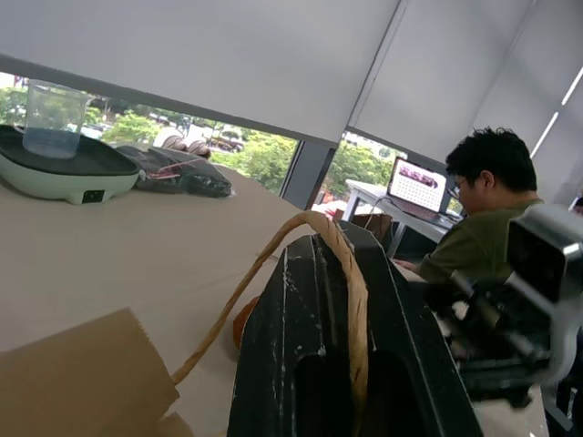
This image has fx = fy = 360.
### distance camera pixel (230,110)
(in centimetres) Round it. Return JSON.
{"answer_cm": 107}

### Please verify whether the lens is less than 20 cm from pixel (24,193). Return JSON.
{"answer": false}

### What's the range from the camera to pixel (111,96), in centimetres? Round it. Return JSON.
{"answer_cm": 77}

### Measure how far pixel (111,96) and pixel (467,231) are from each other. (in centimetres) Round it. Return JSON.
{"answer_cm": 90}

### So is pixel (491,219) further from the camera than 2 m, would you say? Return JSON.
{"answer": false}

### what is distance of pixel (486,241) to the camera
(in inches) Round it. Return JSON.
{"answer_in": 35}

